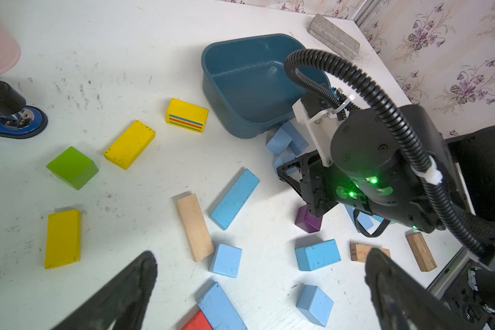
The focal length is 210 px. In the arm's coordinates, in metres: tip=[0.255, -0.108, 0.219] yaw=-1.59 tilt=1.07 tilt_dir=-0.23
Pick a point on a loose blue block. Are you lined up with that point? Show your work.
Loose blue block: at (226, 260)
Where the gripper would land if lowered straight down: (202, 273)
Error right in the picture ~ 0.024 m
Error up in the picture ~ 0.012 m
Picture right, in the arm's axes = (cos(yaw), sin(yaw)) = (cos(-1.59), sin(-1.59)) = (-0.019, -1.000)
Picture up, in the arm's axes = (-sin(yaw), cos(yaw)) = (1.000, -0.019)
Move = error right * picture right + error up * picture up = 0.024 * (-0.019, -1.000) + 0.012 * (1.000, -0.019) = (0.012, -0.024) m
Target = tip + move = (0.255, -0.108) + (0.012, -0.024) = (0.267, -0.132) m
Length of the move = sqrt(0.012**2 + (-0.024)**2) = 0.027 m
Lined up (within 0.02 m)? 0.027 >= 0.02, so no
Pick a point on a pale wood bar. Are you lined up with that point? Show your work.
Pale wood bar: at (195, 227)
Where the gripper would land if lowered straight down: (202, 273)
Error right in the picture ~ -0.017 m
Error up in the picture ~ 0.047 m
Picture right, in the arm's axes = (cos(yaw), sin(yaw)) = (cos(-1.59), sin(-1.59)) = (-0.019, -1.000)
Picture up, in the arm's axes = (-sin(yaw), cos(yaw)) = (1.000, -0.019)
Move = error right * picture right + error up * picture up = -0.017 * (-0.019, -1.000) + 0.047 * (1.000, -0.019) = (0.047, 0.016) m
Target = tip + move = (0.255, -0.108) + (0.047, 0.016) = (0.302, -0.092) m
Length of the move = sqrt(0.047**2 + 0.016**2) = 0.050 m
Lined up (within 0.02 m)? 0.050 >= 0.02, so no
